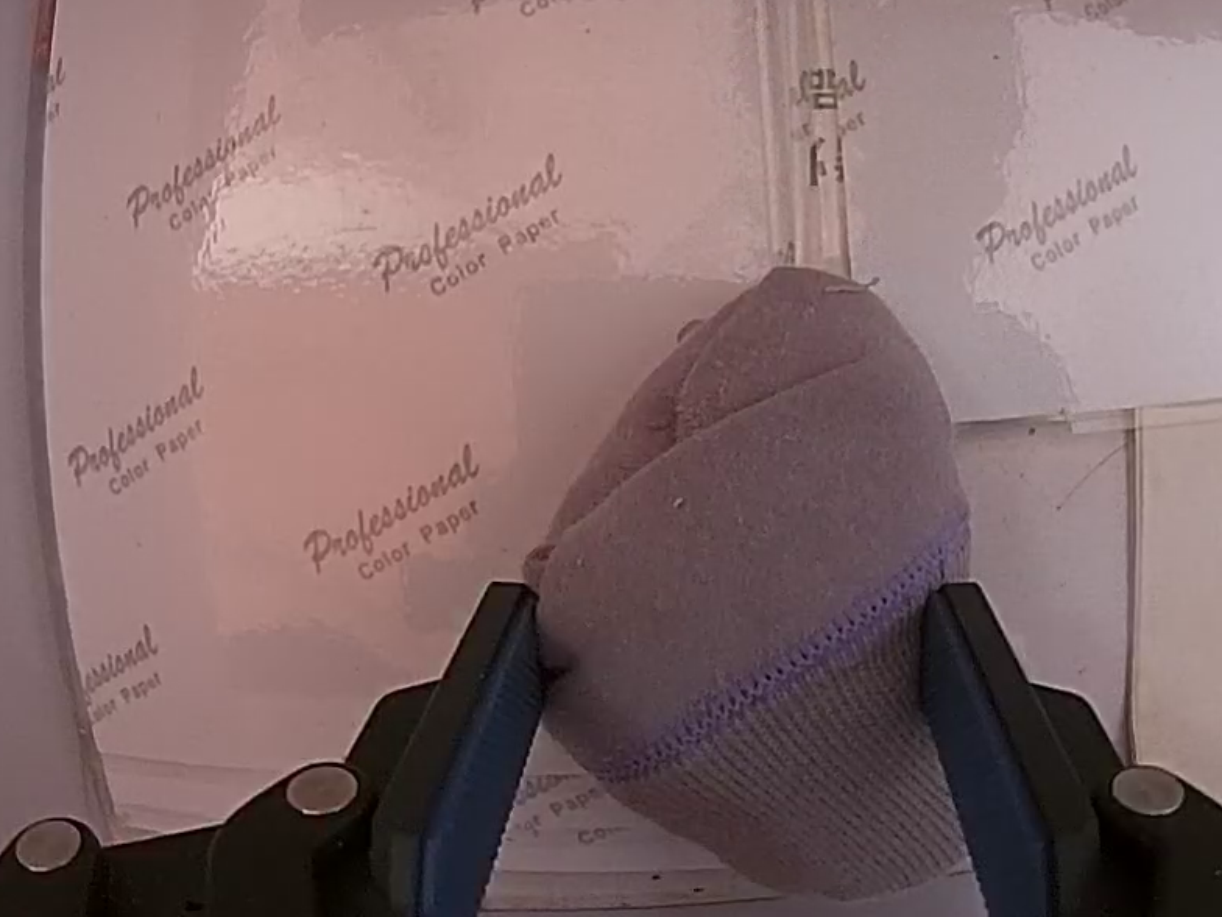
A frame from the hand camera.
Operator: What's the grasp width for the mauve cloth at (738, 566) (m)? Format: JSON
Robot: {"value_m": 0.051}
